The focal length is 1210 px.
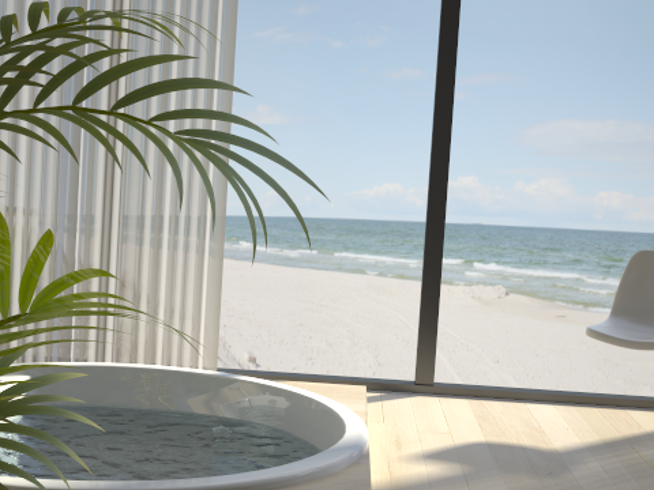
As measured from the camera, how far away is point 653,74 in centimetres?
1470

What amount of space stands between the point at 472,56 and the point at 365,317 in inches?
140

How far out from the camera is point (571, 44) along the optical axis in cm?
1485

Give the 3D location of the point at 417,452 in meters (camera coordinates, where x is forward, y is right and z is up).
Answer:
(4.01, 0.30, -0.69)

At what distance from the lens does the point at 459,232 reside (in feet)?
49.8

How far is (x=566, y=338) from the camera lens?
49.6ft

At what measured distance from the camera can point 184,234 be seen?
4.87 metres

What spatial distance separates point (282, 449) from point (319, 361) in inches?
453

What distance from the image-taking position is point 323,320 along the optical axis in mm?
15290

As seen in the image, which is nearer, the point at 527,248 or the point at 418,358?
the point at 418,358

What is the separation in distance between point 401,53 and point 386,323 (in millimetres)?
3400

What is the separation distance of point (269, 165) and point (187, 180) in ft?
33.5

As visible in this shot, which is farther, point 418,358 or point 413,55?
point 413,55

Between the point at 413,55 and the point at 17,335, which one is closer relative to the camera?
the point at 17,335

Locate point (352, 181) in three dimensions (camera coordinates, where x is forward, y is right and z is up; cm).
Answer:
(1516, 32, 80)

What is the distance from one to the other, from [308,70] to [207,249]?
1038 cm

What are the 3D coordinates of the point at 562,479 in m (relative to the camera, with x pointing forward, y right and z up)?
(3.79, 0.74, -0.74)

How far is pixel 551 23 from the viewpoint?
48.8 feet

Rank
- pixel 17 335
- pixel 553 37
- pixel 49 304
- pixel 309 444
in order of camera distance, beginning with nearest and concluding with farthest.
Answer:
pixel 49 304, pixel 17 335, pixel 309 444, pixel 553 37

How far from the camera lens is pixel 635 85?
48.4ft

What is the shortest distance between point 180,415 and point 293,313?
1103 centimetres

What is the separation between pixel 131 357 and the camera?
493 centimetres

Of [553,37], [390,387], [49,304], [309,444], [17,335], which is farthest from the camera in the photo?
[553,37]
